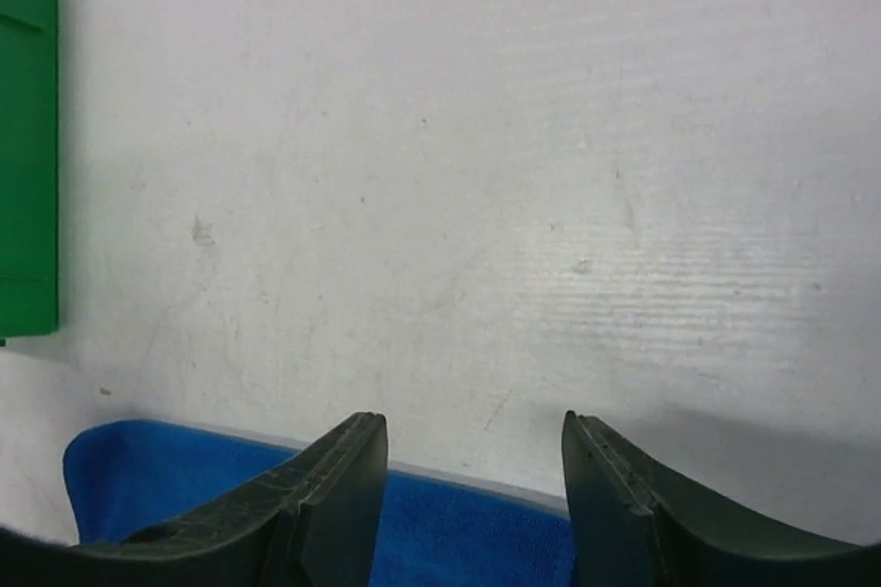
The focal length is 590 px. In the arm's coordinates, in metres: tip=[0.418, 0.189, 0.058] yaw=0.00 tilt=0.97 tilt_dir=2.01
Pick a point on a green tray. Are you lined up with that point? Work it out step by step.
Green tray: pixel (38, 138)
Where the gripper would land if it went straight down: (552, 397)
Gap right in the image ≈ -0.331 m
Gap up in the image ≈ 0.137 m
Image right, in the arm's axes = (cos(yaw), sin(yaw)) = (cos(0.00), sin(0.00)) = (1.000, 0.000)
Image up, in the arm's axes = (-sin(yaw), cos(yaw)) = (0.000, 1.000)
Move = gap right × image right + gap up × image up = -0.331 × (1.000, 0.000) + 0.137 × (0.000, 1.000) = (-0.331, 0.137) m
New position = tip + move = (0.418, 0.189) + (-0.331, 0.137) = (0.087, 0.326) m
Length of the move = √((-0.331)² + 0.137²) = 0.358 m
Lined up (within 0.02 m)? 0.358 ≥ 0.02, so no
